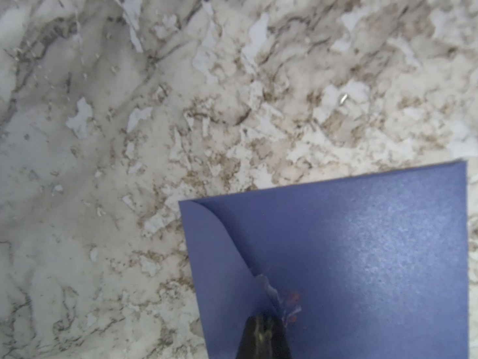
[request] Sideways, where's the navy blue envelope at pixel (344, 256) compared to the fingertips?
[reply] 0.033 m right
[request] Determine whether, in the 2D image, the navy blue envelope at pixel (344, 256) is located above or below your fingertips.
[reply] above
